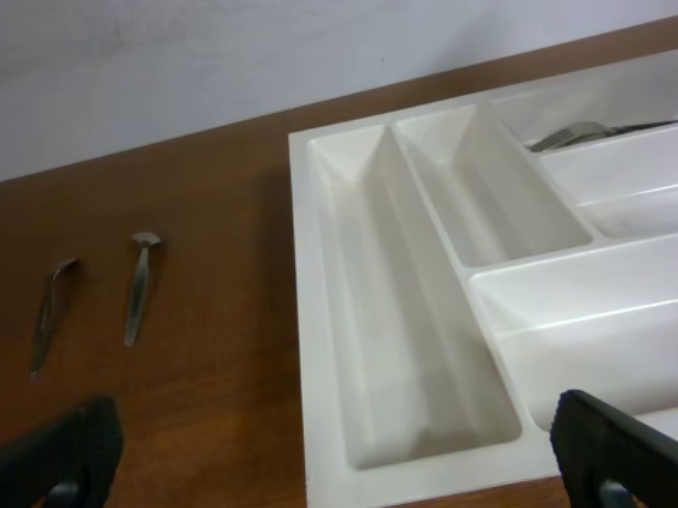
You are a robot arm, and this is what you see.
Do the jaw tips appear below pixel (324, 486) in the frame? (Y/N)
N
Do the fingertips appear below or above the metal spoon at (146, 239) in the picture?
below
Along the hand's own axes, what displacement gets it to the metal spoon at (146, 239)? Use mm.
175 to the left, 95 down and 304 forward
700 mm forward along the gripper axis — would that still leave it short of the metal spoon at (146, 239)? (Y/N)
N
